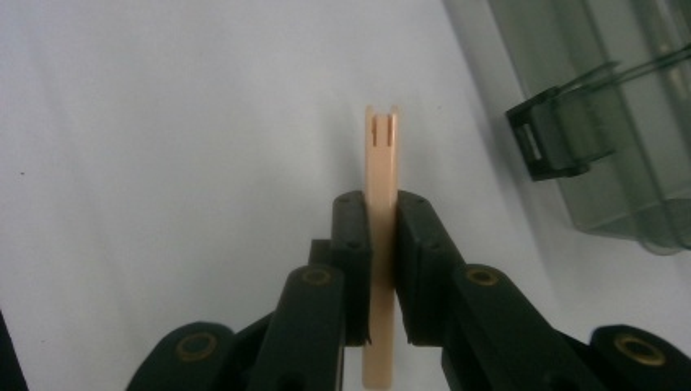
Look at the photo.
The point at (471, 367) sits 6.1 cm from the camera.
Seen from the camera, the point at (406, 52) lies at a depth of 12.9 cm.
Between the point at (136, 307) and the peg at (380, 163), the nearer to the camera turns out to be the peg at (380, 163).
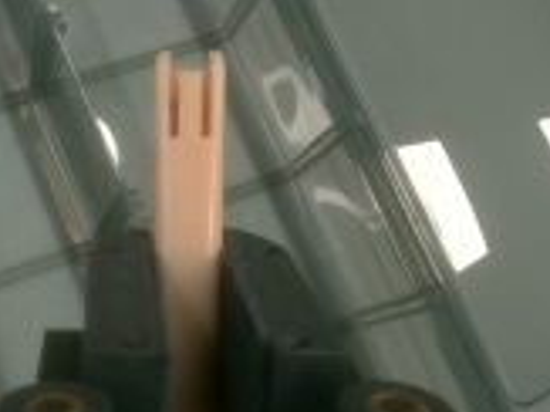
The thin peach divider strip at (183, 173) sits 8.5 cm from the camera.
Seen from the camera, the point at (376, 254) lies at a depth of 21.8 cm.
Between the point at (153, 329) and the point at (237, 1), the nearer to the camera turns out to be the point at (153, 329).
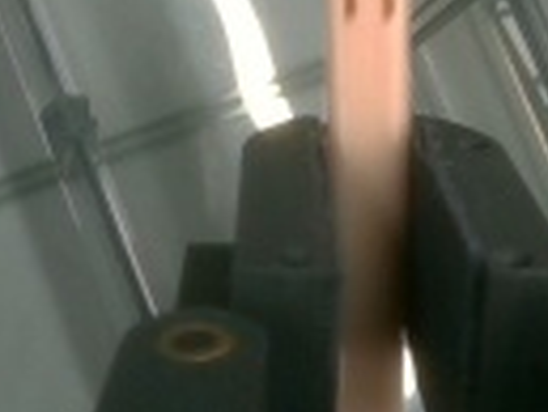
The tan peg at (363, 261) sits 9.0 cm from the camera.
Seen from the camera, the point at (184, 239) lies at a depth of 15.8 cm.
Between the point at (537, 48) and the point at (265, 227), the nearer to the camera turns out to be the point at (265, 227).
